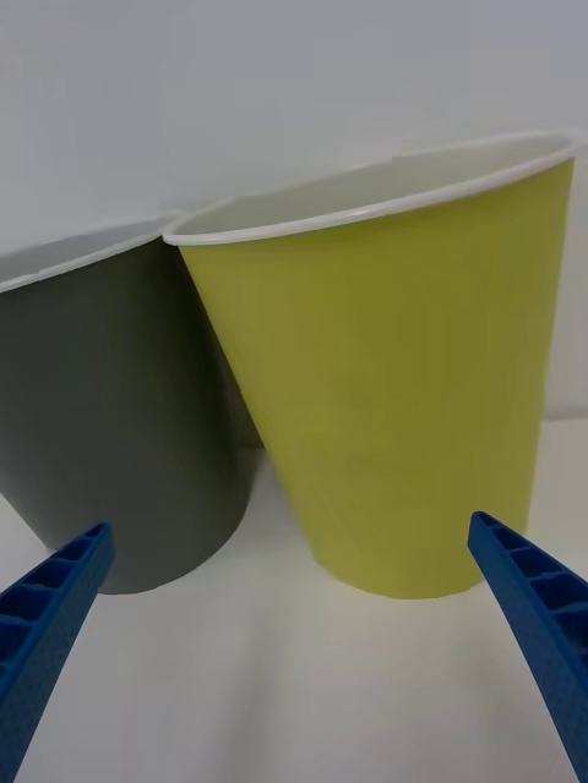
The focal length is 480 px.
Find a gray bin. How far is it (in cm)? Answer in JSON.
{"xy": [109, 416], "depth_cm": 27.5}
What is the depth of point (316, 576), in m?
0.32
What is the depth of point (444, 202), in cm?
16.2
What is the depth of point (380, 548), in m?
0.27
